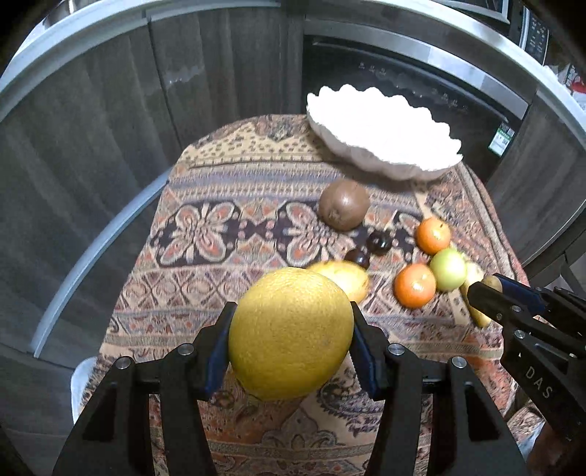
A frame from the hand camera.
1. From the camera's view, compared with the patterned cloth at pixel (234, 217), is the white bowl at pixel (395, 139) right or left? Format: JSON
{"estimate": "right"}
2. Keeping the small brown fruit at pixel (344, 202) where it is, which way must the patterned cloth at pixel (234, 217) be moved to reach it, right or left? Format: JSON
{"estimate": "right"}
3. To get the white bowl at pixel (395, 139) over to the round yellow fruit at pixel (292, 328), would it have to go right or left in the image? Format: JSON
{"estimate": "left"}
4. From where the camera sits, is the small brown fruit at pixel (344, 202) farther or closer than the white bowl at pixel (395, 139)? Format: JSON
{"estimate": "closer"}
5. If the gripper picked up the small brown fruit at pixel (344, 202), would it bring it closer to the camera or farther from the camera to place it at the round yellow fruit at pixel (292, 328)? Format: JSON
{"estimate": "closer"}
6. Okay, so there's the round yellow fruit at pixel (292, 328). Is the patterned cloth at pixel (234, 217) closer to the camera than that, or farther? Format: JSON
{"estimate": "farther"}
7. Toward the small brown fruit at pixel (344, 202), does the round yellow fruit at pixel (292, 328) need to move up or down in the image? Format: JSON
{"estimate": "up"}
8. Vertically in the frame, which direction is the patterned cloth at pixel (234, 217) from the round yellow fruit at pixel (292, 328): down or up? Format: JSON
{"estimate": "up"}
